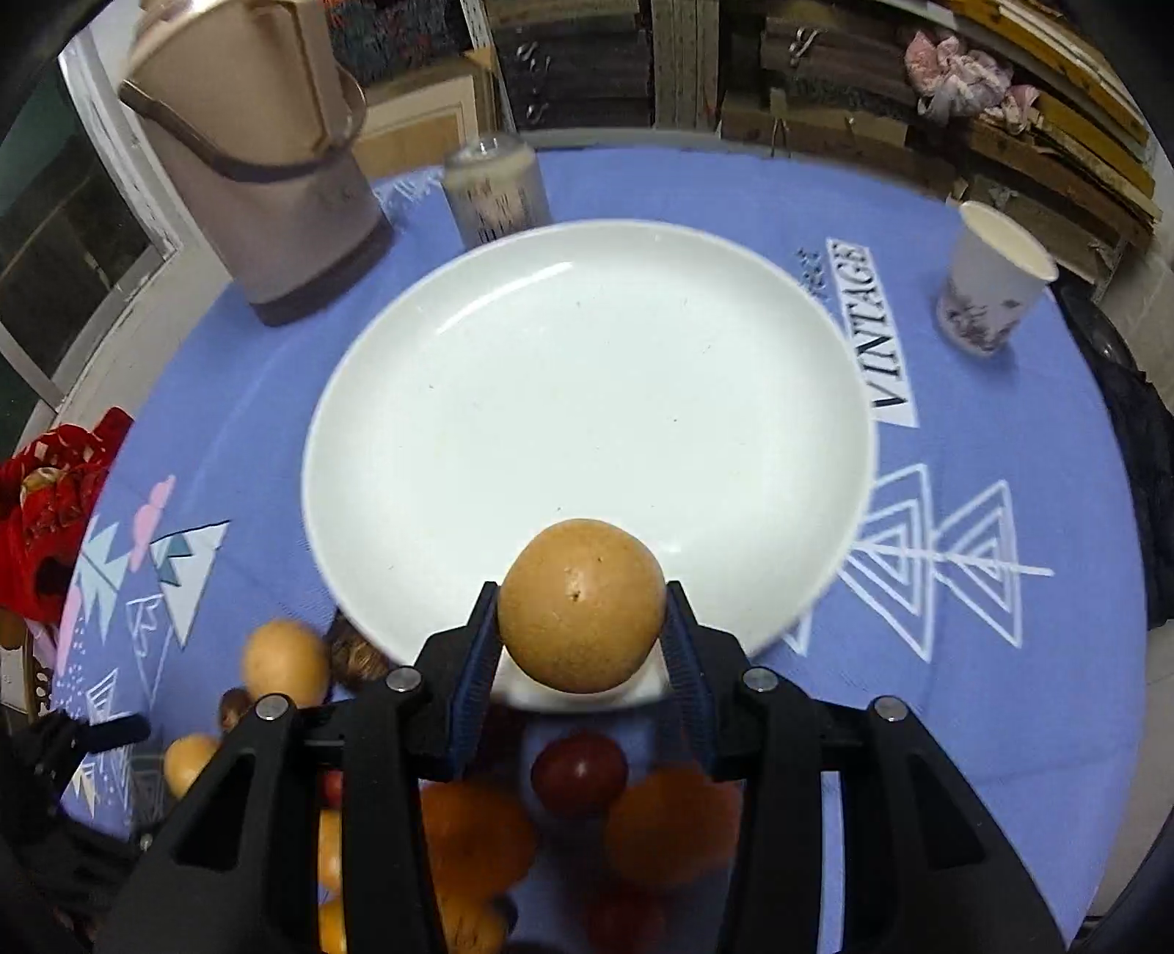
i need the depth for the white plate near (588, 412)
~21.0 cm
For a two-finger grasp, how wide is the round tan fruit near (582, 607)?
~4.0 cm
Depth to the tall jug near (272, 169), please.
~19.8 cm
